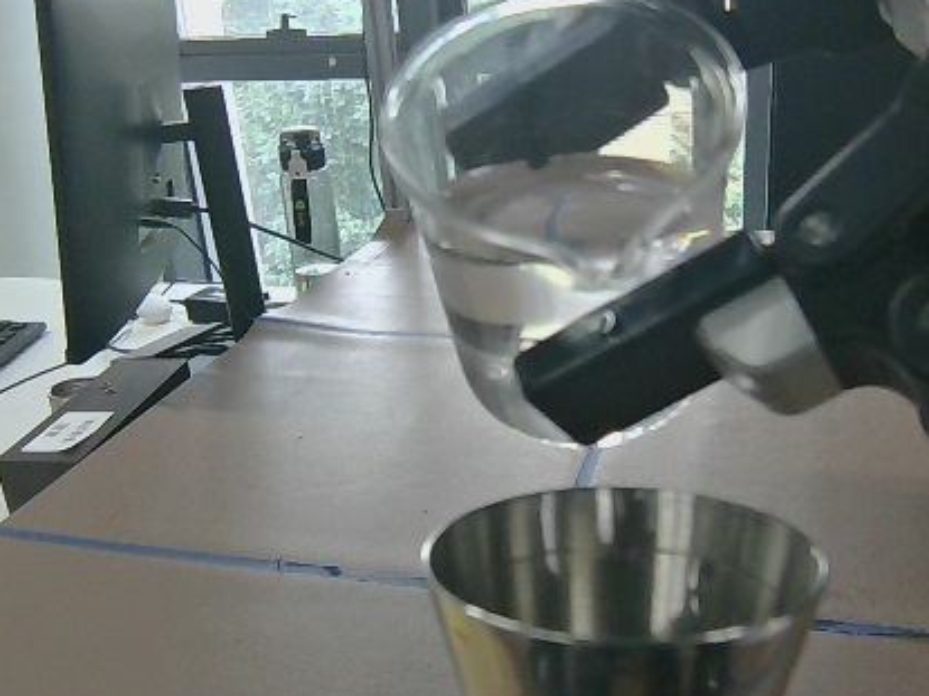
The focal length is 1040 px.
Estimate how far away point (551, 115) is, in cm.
15.4
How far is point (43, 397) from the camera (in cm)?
118.8
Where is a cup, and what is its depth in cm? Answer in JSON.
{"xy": [562, 126], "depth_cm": 15.4}
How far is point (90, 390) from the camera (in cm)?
104.7
